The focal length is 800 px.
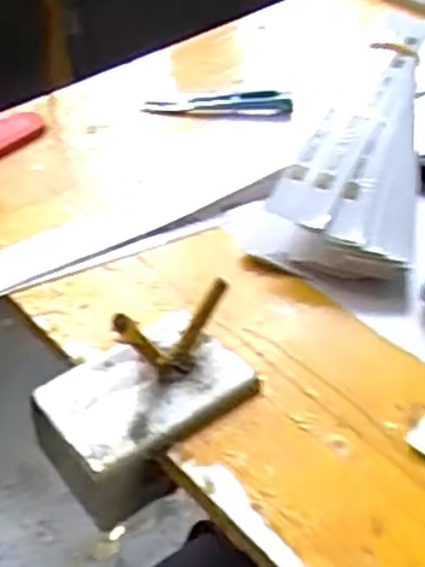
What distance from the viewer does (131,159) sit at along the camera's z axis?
51.3 cm

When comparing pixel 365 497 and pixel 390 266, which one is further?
pixel 390 266

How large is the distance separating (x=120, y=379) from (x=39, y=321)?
0.061 meters

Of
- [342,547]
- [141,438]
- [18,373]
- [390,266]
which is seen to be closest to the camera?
[342,547]

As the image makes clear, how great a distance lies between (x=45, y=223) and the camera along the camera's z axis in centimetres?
43.7

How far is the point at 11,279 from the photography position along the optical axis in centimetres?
40.4

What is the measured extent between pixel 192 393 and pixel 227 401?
0.015 metres

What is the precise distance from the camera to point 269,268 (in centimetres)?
40.6

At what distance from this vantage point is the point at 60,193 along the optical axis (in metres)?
0.460

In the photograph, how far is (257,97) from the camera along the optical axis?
519 millimetres

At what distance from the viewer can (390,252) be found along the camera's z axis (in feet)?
1.249

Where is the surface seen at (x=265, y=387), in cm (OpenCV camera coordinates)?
(2.2, 4.4, 34.6)

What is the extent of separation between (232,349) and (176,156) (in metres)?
0.193

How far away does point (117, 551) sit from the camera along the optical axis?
3.583ft

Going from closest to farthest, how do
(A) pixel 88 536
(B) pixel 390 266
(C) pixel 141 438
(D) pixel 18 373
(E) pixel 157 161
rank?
(C) pixel 141 438 → (B) pixel 390 266 → (E) pixel 157 161 → (A) pixel 88 536 → (D) pixel 18 373

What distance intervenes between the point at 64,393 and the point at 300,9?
0.436m

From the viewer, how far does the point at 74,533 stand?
1110 mm

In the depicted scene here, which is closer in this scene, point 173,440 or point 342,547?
point 342,547

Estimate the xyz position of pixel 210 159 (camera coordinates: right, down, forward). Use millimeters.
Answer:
(-1, -81, 515)

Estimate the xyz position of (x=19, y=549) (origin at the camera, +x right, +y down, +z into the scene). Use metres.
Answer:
(-0.253, 0.346, 1.087)

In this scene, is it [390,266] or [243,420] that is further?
[390,266]

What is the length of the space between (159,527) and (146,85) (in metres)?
0.729

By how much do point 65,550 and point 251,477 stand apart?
0.853 meters
